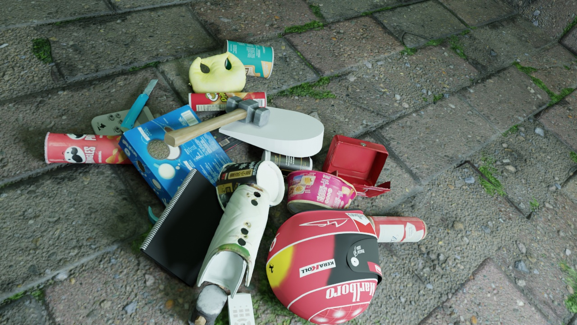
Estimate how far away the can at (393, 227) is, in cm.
108.0
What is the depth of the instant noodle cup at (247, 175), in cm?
95.6
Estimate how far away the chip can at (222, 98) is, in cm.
117.5
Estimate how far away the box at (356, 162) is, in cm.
112.9
